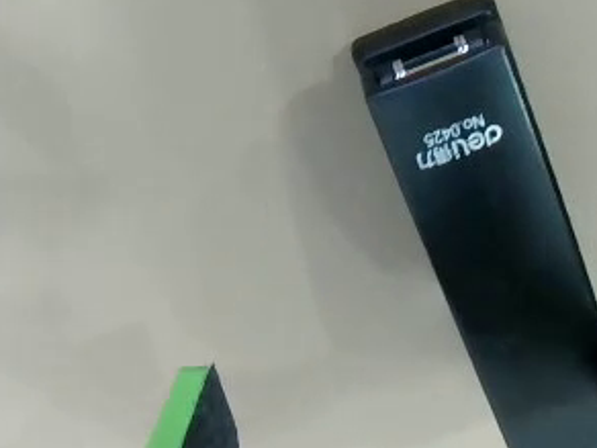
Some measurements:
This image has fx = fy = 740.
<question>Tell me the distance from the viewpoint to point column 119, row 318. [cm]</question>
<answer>I'd estimate 21.0 centimetres.</answer>
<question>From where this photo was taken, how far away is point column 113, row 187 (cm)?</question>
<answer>About 18.6 centimetres.</answer>
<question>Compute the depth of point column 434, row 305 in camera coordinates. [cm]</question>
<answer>Somewhere near 19.9 centimetres.</answer>
